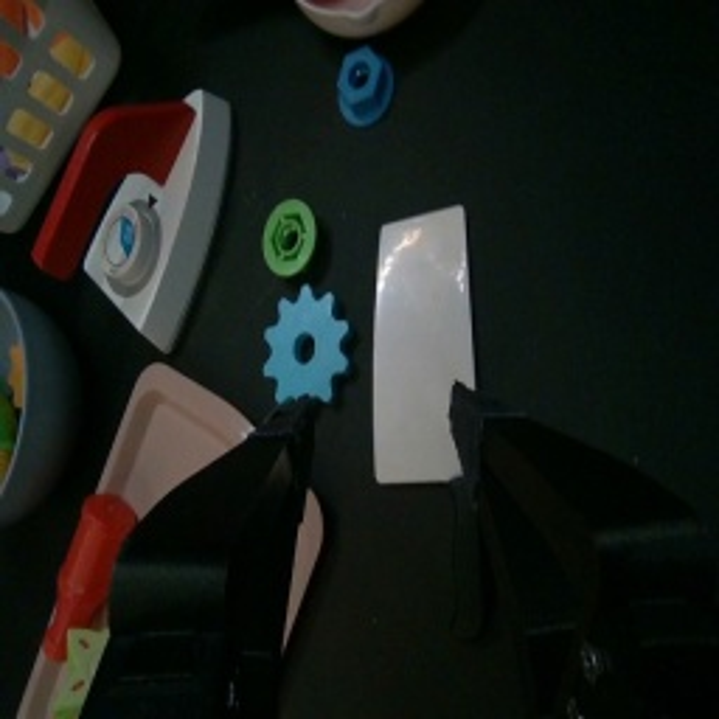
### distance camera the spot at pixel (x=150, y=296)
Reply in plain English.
In camera coordinates, the spot at pixel (x=150, y=296) has a depth of 25.0 centimeters.

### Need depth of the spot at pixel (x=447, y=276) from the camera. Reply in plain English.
In this image, the depth of the spot at pixel (x=447, y=276) is roughly 20.5 centimeters.

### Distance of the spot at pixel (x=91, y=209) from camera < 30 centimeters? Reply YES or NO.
YES

